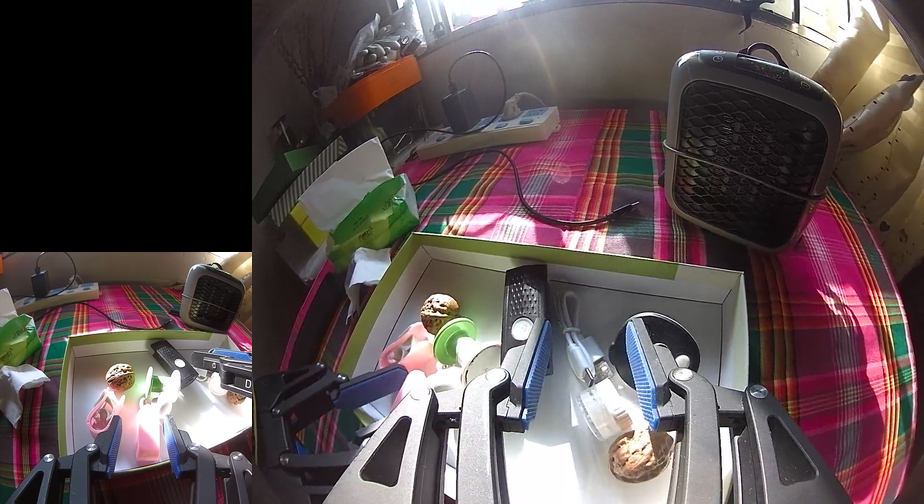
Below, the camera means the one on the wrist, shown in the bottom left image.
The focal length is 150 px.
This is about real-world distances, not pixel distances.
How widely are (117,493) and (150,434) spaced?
63 millimetres

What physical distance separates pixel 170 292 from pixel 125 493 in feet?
1.633

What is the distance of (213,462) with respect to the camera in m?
0.056

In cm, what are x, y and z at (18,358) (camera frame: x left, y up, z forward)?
(15.1, 2.8, 16.2)

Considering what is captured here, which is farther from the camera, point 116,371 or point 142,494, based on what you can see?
point 116,371

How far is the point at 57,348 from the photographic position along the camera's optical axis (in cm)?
19.9

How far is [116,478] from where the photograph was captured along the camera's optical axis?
10.6 cm

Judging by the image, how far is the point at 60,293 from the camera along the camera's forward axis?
0.951ft

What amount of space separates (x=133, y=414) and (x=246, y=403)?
16.2 centimetres

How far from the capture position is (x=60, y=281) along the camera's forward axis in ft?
1.258

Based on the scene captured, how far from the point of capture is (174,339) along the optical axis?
18.8 cm

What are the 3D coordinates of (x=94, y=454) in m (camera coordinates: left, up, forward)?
(0.019, -0.043, 0.074)

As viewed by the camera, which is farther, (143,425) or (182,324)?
(182,324)

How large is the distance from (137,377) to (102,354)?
58 millimetres

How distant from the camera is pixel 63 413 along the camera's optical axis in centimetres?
11.1

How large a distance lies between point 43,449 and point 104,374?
0.109 meters

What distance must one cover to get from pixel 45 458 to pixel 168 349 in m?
0.167

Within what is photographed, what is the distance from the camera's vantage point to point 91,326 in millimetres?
234

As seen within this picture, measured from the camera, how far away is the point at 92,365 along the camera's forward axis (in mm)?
179

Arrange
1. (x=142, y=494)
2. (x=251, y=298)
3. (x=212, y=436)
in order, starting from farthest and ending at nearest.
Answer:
(x=251, y=298), (x=212, y=436), (x=142, y=494)

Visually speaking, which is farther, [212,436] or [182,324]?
[182,324]

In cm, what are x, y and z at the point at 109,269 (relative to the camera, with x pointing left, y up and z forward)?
(6.8, 37.0, 39.8)

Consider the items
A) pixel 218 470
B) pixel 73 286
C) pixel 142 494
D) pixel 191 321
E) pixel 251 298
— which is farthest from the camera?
pixel 251 298
